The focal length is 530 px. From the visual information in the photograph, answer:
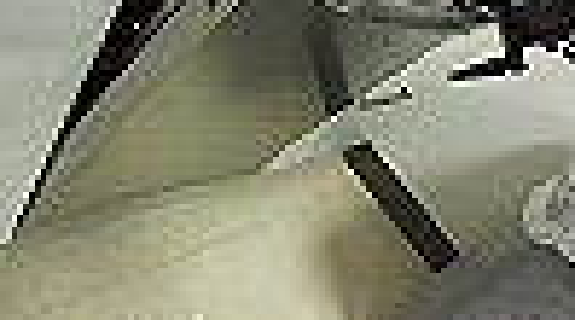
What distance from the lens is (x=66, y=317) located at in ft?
3.097

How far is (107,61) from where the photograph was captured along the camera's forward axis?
63.2 cm

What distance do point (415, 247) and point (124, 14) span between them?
1.309m

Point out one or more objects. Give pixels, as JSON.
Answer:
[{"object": "dishwasher", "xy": [270, 37]}]

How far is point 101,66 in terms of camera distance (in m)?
0.638

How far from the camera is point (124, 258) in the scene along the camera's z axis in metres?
1.076

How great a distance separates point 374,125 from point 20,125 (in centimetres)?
118.0

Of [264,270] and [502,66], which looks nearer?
[502,66]

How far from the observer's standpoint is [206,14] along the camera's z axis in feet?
1.639

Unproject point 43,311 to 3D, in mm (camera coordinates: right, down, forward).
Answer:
(-423, 261, 928)

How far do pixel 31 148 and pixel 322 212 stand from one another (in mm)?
970

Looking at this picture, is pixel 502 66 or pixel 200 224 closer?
pixel 502 66

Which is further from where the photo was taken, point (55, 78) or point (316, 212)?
point (316, 212)

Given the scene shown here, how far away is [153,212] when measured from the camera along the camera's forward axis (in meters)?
1.192

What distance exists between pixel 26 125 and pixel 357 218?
1128 millimetres

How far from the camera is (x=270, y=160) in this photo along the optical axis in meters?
1.280

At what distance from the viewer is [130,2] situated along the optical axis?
0.559 m

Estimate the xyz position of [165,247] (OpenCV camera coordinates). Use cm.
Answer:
(-26.4, 18.7, 115.3)
